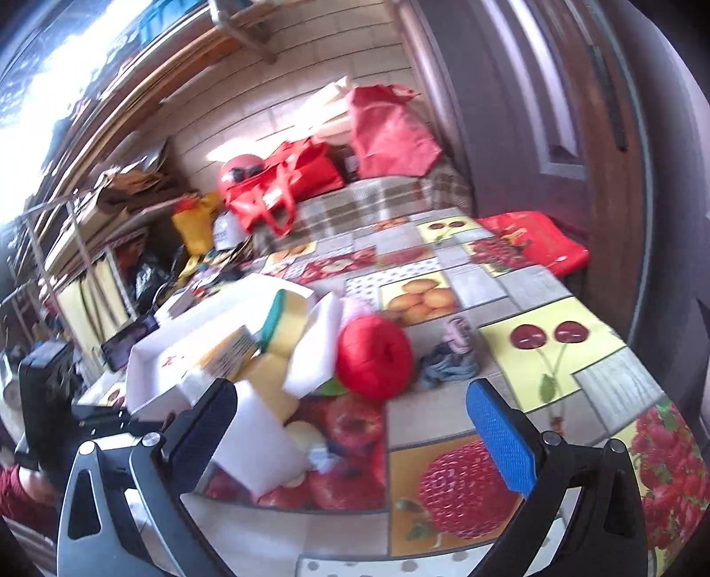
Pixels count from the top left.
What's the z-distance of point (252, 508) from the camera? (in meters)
0.151
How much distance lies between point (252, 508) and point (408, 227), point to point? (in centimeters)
61.8
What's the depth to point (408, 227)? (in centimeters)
62.9
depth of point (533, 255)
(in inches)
21.8
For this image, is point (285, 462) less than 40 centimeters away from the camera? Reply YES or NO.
YES
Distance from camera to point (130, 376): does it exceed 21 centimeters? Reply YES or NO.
YES
